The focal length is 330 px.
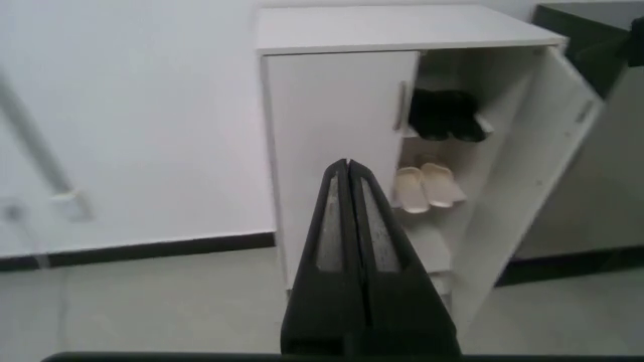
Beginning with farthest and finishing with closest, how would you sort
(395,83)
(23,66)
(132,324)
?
1. (132,324)
2. (23,66)
3. (395,83)

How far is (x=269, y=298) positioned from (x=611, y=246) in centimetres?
103.6

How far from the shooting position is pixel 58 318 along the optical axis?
90.5cm

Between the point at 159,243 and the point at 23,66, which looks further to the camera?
the point at 159,243

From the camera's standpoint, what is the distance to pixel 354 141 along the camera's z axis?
0.56 metres

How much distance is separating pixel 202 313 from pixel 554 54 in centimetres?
98.4

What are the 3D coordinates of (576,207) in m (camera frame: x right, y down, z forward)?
(0.626, 0.054, 0.793)

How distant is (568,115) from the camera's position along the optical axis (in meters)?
0.49

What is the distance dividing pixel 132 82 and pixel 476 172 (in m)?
0.78

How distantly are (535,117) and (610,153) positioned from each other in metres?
0.28

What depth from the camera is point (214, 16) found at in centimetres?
64.4

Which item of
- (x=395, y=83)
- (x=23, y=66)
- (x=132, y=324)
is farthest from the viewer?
(x=132, y=324)

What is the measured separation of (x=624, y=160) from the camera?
72.1 cm

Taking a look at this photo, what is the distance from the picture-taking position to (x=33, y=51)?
25.15 inches

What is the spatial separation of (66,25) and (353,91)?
564mm

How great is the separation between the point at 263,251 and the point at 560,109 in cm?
86.0

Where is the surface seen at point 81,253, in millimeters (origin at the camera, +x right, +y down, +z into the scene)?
(-719, 206, 985)

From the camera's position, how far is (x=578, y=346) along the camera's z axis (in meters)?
0.88

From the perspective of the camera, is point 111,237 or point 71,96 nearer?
point 71,96

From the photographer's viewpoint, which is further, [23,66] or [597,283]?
[597,283]

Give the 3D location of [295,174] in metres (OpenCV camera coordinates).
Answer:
(-0.043, -0.020, 0.585)

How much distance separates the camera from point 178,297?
3.119 feet

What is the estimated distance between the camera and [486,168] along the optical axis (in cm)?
70.3
